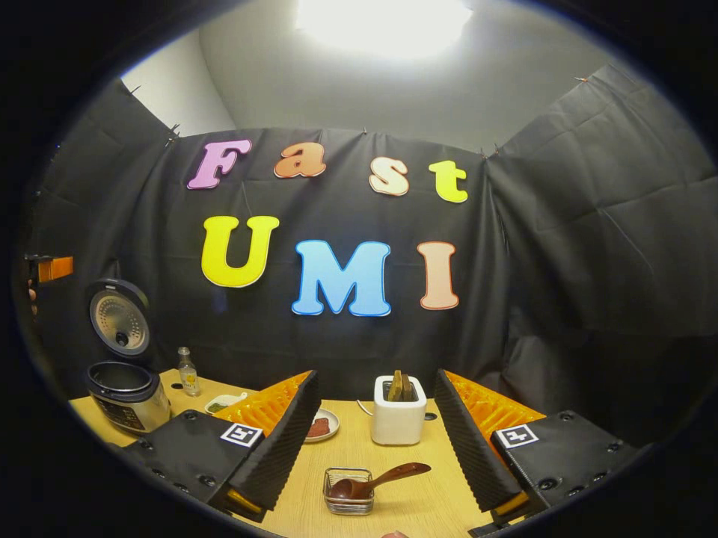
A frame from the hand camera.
Operator: Is it the white toaster located at (x=399, y=419) or the point at (x=483, y=249) that's closer to the camera? Answer in a sentence.
Robot: The white toaster located at (x=399, y=419) is closer.
Operator: depth of the point at (x=265, y=317)
(in m) Roughly is fine. Tell me briefly.
Robot: Around 0.83 m.
Operator: What's the distance to the point at (x=215, y=344) from the camera position in m? Roughly is fine. Tell me briefly.
Robot: Roughly 0.78 m.
Operator: The white toaster located at (x=399, y=419) from the point at (x=348, y=283), distance in m? Roughly is fine. Tell me briefly.
Robot: approx 0.57 m
Operator: What distance is the point at (x=419, y=249) from the camera at in m? Roughly is fine. Answer in a sentence.
Robot: Its depth is about 0.94 m.
Operator: What is the distance between the camera and the point at (x=348, y=283) in m? Roughly is fine. Answer in a sentence.
Robot: It's roughly 0.88 m from the lens.
